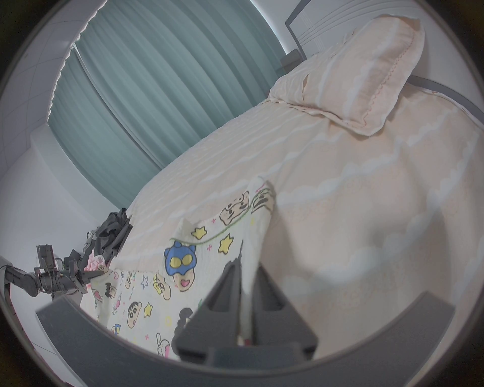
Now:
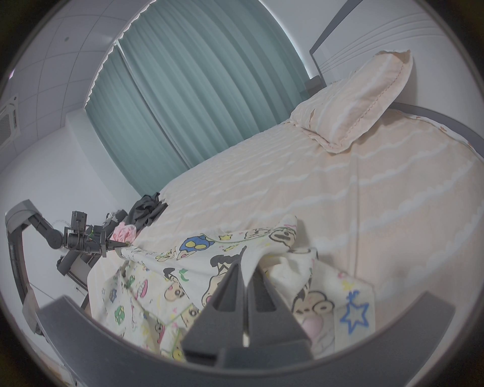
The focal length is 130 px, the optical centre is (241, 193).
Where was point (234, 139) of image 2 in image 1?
[207, 130]
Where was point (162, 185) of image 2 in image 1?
[136, 192]
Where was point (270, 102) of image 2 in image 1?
[243, 84]
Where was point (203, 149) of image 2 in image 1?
[174, 146]
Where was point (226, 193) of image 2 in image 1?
[190, 216]
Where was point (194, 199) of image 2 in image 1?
[155, 221]
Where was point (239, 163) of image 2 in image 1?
[211, 161]
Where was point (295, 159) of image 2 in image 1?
[297, 147]
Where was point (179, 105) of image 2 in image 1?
[141, 101]
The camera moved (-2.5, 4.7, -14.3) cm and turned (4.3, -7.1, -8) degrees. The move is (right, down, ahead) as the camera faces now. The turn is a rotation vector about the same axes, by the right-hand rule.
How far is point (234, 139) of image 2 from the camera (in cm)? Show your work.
Match in image 1: (207, 130)
Lens distortion: too large to triangulate
Depth by eye ≈ 142.6 cm
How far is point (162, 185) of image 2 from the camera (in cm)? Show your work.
Match in image 1: (136, 192)
Lens distortion: too large to triangulate
Depth by eye ≈ 196.8 cm
